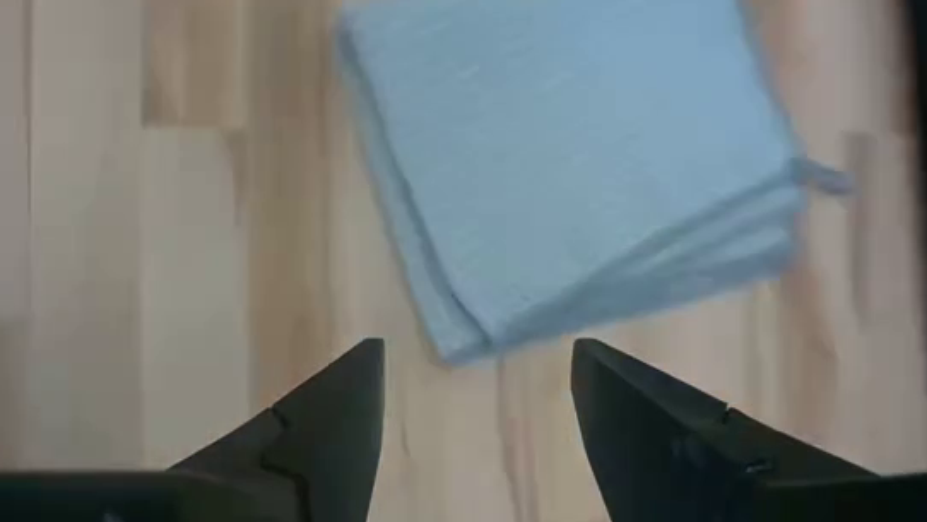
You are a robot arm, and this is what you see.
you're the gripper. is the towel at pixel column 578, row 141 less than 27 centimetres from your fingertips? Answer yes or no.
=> yes
